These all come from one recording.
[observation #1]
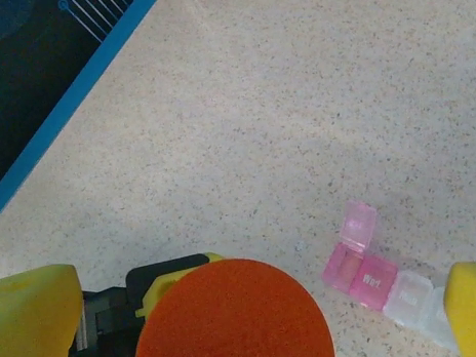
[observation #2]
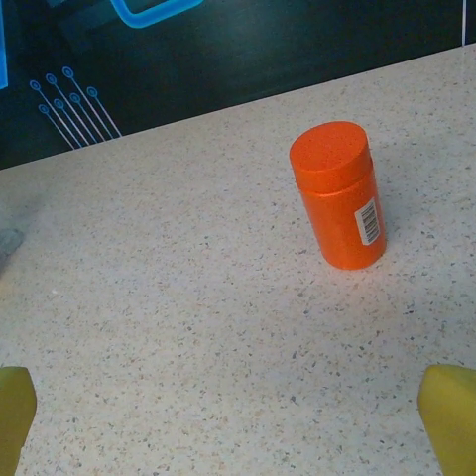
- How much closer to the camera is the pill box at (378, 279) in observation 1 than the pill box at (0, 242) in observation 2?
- 25.9 centimeters.
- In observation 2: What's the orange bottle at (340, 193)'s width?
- 5.0 centimeters.
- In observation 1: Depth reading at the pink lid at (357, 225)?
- 34.3 centimeters.
